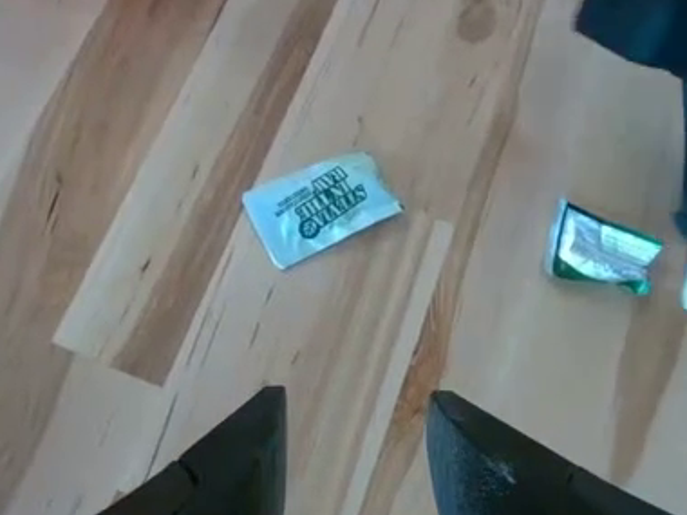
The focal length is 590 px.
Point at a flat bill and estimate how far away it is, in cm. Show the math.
Position in the image: (320, 208)
Opposite edges: (303, 169), (339, 242)
Size in the image = √((339 - 303)² + (242 - 169)²) = 81 px
Real size ≈ 3.5 cm
Depth = focal length × real size / size in the image = 590 × 3.5 / 81 = 25.5 cm
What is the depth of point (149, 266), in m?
0.226
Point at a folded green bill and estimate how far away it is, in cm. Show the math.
Position in the image: (604, 252)
Opposite edges: (549, 235), (649, 265)
Size in the image = √((649 - 549)² + (265 - 235)²) = 104 px
Real size ≈ 5.0 cm
Depth = focal length × real size / size in the image = 590 × 5.0 / 104 = 28.4 cm
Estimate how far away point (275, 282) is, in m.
0.236
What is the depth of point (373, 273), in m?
0.246
